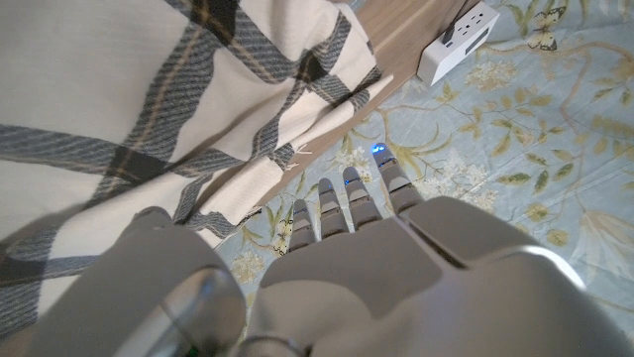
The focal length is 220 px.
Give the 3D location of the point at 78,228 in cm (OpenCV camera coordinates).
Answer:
(-22.5, 4.0, 21.3)

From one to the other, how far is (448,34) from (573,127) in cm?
27.8

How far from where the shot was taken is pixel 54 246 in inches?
8.49

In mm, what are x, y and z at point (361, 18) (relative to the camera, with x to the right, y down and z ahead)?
(65, -202, 293)

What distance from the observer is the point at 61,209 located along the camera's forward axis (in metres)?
0.209

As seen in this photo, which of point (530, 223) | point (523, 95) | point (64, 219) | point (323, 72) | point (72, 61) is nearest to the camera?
point (72, 61)

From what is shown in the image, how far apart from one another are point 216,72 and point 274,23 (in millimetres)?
71

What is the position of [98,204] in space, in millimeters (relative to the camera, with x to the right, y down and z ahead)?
(-212, 19, 219)

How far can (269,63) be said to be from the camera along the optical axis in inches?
9.21

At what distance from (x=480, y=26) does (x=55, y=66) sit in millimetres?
597

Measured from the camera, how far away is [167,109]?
19.3cm

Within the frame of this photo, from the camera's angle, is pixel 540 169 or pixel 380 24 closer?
pixel 380 24

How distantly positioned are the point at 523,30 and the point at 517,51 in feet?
0.129

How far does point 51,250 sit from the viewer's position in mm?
216

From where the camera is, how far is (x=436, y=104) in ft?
1.601

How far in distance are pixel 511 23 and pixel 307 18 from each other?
0.525m

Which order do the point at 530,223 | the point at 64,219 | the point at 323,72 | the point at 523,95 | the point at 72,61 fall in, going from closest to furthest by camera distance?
the point at 72,61, the point at 64,219, the point at 323,72, the point at 530,223, the point at 523,95

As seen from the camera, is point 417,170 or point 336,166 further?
point 336,166

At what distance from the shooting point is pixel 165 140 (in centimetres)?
21.4

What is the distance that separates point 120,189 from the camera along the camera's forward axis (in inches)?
9.00

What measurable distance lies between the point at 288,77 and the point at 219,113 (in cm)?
9.4

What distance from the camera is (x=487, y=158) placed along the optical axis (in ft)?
1.430

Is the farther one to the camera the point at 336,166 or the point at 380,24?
the point at 336,166
